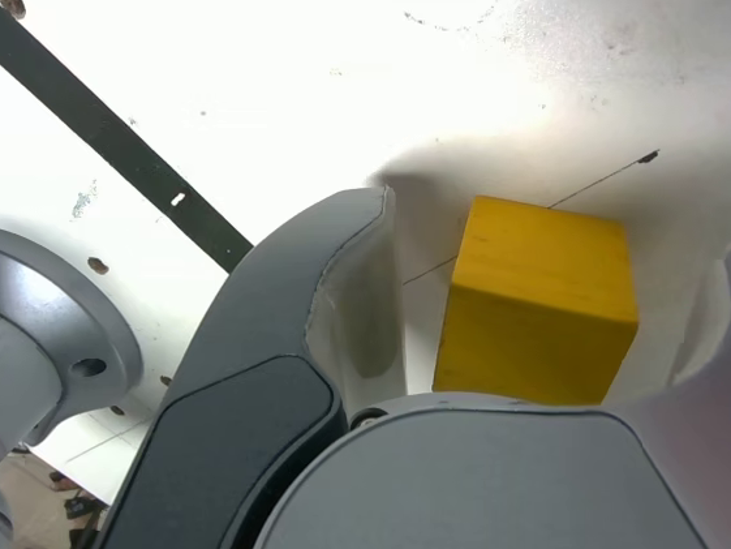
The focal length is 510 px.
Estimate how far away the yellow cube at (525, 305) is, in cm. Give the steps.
Physical span ≈ 3.9 cm
Endpoints: (450, 292), (636, 325)
Apparent span = √((636 − 450)² + (325 − 292)²) = 189 px
Distance = focal length × physical span / apparent span = 510 × 3.9 / 189 = 10.5 cm
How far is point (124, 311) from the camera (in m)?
0.221
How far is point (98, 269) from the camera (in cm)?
20.9
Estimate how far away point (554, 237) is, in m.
0.127
